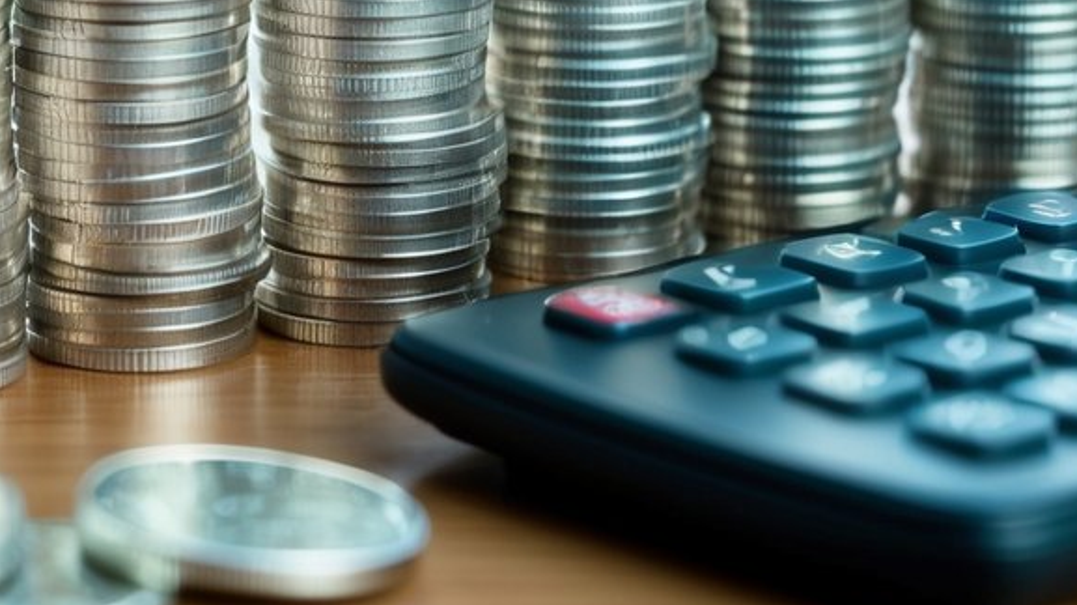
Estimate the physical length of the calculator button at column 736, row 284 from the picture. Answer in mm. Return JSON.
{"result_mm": 12}
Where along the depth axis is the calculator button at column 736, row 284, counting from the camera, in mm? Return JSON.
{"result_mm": 298}
